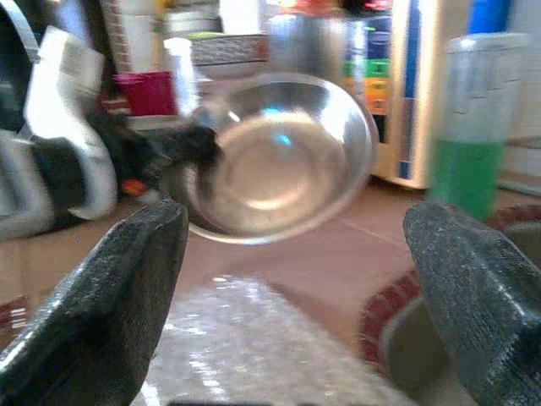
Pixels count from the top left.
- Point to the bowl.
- column 278, row 157
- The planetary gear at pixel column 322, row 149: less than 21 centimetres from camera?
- No planetary gear visible
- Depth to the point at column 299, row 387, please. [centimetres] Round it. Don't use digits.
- Seventeen centimetres
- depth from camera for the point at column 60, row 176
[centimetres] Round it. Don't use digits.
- Eighteen centimetres
